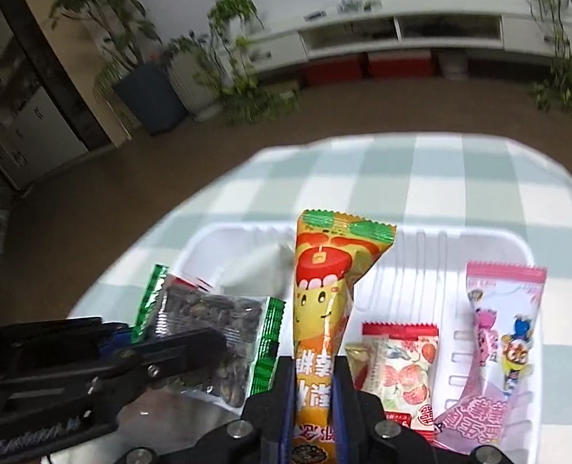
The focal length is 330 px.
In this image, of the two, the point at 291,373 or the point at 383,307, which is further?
the point at 383,307

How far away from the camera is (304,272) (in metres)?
0.13

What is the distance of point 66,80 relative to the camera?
2.13 metres

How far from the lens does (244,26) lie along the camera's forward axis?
5.211 feet

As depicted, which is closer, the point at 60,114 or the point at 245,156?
the point at 245,156

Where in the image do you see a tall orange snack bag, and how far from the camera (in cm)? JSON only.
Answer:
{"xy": [326, 297], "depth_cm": 11.4}

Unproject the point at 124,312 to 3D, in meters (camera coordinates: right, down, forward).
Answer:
(-0.168, 0.076, 0.304)

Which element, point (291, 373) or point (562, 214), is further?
point (562, 214)

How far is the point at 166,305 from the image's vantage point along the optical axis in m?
0.15

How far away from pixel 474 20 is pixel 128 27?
2046 millimetres

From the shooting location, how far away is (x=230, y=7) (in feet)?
4.94

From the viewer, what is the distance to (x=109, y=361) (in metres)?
0.11

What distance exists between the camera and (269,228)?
271 millimetres

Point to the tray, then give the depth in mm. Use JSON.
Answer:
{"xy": [499, 238], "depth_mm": 186}

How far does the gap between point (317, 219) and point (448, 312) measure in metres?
0.12

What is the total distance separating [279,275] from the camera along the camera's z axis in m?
0.24

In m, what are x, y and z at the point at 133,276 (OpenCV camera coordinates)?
(-0.172, 0.044, 0.340)

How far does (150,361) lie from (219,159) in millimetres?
1504

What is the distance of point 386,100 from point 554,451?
1539 millimetres
